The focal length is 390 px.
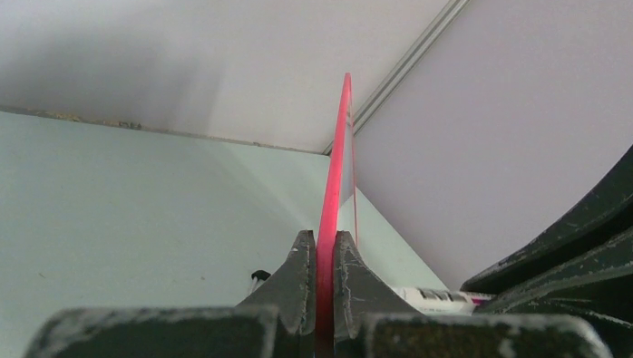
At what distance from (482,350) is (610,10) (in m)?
0.958

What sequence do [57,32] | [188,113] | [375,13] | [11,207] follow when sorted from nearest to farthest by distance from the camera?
1. [11,207]
2. [57,32]
3. [188,113]
4. [375,13]

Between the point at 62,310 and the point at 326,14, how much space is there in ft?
1.860

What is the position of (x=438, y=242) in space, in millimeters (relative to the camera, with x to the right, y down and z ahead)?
(285, 148, 893)

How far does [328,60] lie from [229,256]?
1.468 ft

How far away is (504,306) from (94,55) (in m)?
0.503

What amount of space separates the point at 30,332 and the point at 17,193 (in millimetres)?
142

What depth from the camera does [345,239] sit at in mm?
130

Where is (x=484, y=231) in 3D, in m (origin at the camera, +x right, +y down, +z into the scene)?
(0.372, 0.116, 0.842)

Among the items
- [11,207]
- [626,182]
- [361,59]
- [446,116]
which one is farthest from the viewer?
[446,116]

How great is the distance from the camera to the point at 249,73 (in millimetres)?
656

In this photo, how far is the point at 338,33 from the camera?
2.371ft

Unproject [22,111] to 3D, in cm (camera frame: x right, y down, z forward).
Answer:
(-34.4, -7.8, 47.0)

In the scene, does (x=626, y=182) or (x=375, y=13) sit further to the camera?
(x=375, y=13)

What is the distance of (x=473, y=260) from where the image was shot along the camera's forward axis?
0.848 metres

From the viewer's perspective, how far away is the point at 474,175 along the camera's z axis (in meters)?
0.857

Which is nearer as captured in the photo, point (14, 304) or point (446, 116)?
point (14, 304)

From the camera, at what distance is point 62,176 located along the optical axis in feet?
1.342

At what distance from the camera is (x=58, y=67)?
0.459 m

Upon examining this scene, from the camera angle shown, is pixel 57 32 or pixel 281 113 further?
pixel 281 113

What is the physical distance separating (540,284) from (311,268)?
0.132 metres

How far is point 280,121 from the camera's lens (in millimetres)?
807

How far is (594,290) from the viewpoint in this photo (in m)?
0.178
